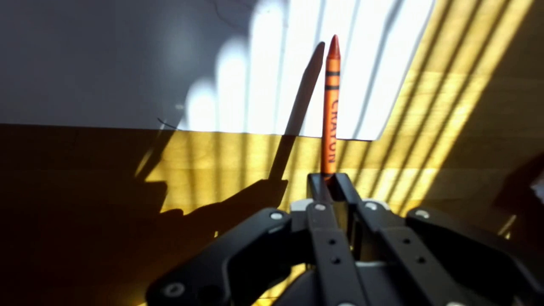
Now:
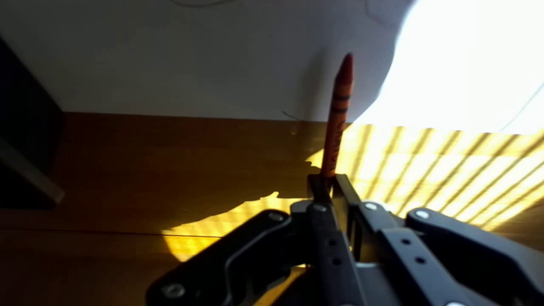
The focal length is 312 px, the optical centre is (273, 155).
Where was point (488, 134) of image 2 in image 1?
[351, 142]
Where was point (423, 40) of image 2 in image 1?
[273, 43]
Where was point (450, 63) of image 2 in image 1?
[300, 67]
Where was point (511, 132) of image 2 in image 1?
[368, 140]
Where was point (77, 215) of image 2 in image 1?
out of view
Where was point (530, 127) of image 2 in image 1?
[380, 134]
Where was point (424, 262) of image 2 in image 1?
on the gripper
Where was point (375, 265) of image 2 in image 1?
on the gripper
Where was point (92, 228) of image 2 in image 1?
out of view
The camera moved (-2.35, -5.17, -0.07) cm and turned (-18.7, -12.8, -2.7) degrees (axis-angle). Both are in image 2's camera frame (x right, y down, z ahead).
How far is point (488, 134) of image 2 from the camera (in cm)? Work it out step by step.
In image 1: (351, 142)
Lens distortion: small
Without the rotation = (351, 142) rotated by (18.7, 12.8, 2.7) degrees = (444, 34)
Disparity in y = 34 - 134 = -100 px
Pixels from centre = 34 - 155 = -121 px
Depth = (focal length * move down - pixels from centre * move ahead) / disparity = (312 * (-5.17) - (-121) * (-0.07)) / (-100) = (-1613.04 - 8.47) / (-100) = -1621.51 / (-100) = 16.2 cm
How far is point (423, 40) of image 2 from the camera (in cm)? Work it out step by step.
In image 1: (273, 43)
Lens distortion: small
Without the rotation = (273, 43) rotated by (18.7, 12.8, 2.7) degrees = (361, -97)
Disparity in y = -97 - 40 = -137 px
Pixels from centre = -97 - 155 = -252 px
Depth = (focal length * move down - pixels from centre * move ahead) / disparity = (312 * (-5.17) - (-252) * (-0.07)) / (-137) = (-1613.04 - 17.64) / (-137) = -1630.68 / (-137) = 11.9 cm
